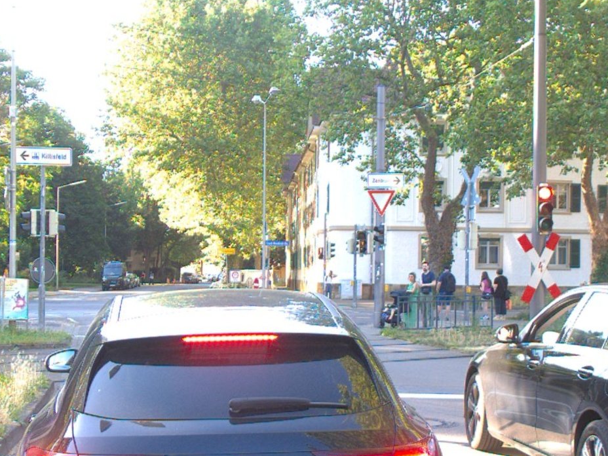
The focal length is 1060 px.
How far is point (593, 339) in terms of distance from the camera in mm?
7434

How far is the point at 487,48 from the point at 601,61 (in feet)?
12.2

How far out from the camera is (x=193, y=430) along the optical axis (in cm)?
364

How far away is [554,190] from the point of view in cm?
6054

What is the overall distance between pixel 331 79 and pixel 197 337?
41789mm

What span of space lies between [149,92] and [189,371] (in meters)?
62.0

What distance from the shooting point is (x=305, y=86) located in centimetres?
4520

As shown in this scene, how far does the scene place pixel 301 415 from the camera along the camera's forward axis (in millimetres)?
3671

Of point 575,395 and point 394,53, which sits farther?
point 394,53

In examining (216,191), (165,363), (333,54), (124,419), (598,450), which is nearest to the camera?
(124,419)

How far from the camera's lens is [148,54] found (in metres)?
65.1

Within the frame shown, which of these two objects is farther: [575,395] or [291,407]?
[575,395]

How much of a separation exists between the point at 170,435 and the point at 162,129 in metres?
60.8

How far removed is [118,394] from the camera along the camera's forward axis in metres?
3.82

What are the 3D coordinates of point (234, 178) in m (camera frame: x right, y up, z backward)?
(-4.09, 2.77, -62.25)

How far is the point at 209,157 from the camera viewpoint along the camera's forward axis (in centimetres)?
6499

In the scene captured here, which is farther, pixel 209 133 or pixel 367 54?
pixel 209 133

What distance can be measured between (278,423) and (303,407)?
17 cm

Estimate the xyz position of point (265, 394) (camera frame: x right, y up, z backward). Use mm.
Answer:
(-138, -572, -3786)

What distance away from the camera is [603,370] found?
6.58 meters

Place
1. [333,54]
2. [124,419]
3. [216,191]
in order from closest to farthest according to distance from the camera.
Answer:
[124,419]
[333,54]
[216,191]

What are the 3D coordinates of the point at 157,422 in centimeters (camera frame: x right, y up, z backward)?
(-52, -65, -368)

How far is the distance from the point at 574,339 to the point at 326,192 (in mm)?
56901
